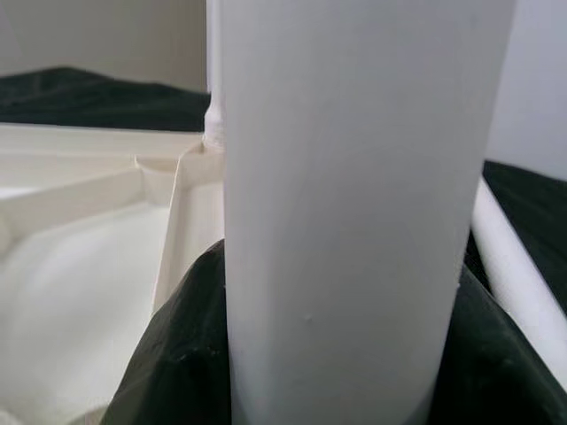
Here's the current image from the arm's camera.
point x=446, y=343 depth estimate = 59 millimetres
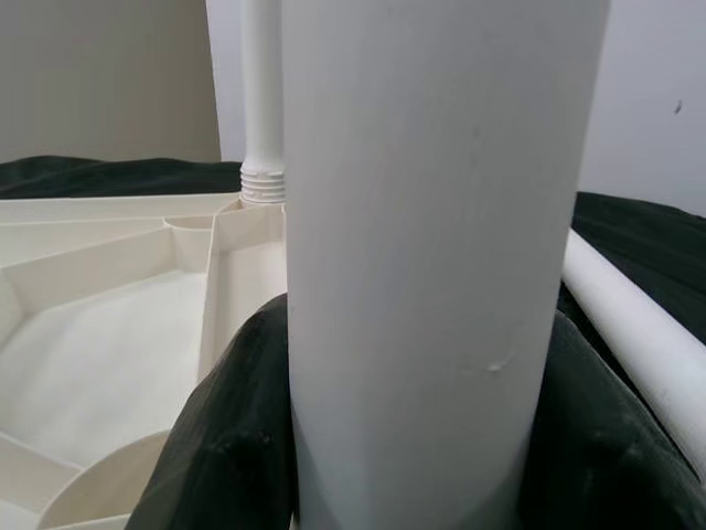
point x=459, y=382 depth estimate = 55 millimetres
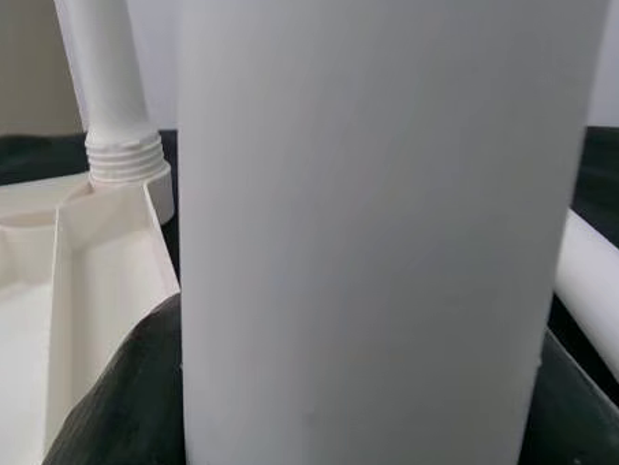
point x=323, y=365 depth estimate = 53 millimetres
